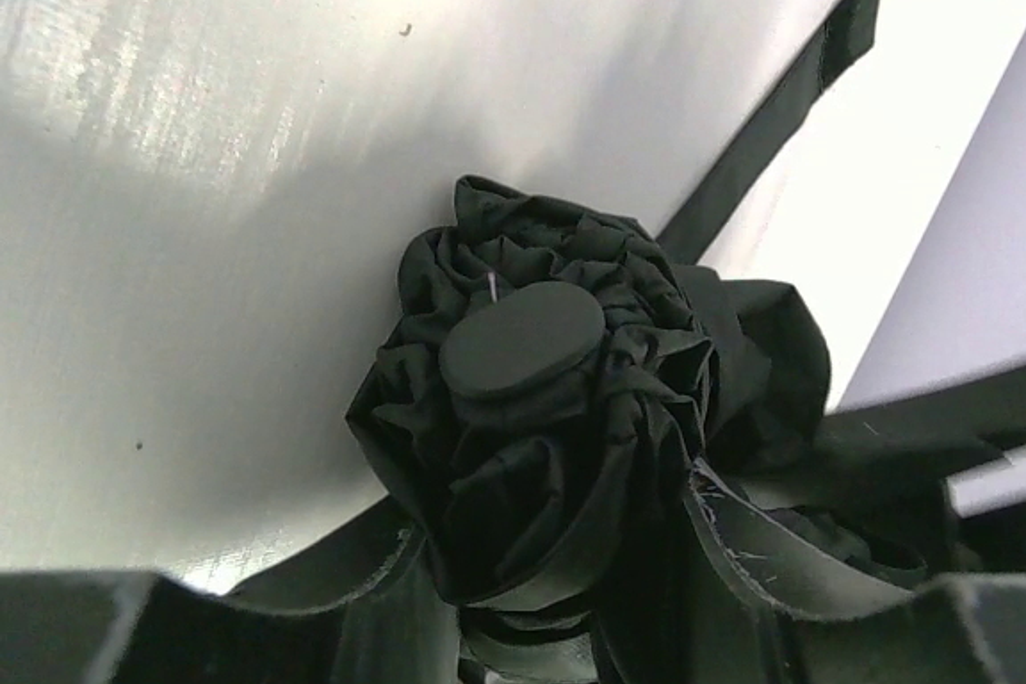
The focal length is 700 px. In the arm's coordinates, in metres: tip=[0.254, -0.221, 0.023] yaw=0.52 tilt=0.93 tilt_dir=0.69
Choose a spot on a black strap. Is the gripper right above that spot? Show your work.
Black strap: pixel (845, 36)
Where the gripper would land: (490, 405)
Gap right in the picture ≈ 0.190 m
Gap up in the picture ≈ 0.033 m
Picture right, in the arm's axes = (cos(yaw), sin(yaw)) = (cos(0.52), sin(0.52)) = (0.868, 0.497)
Picture up, in the arm's axes = (-sin(yaw), cos(yaw)) = (-0.497, 0.868)
Move = gap right · picture right + gap up · picture up = 0.190 · (0.868, 0.497) + 0.033 · (-0.497, 0.868) = (0.149, 0.123) m
Goal = tip + move = (0.254, -0.221) + (0.149, 0.123) = (0.403, -0.098) m
Distance to move = √(0.149² + 0.123²) = 0.193 m
Lined up (within 0.02 m)? 0.193 ≥ 0.02, so no
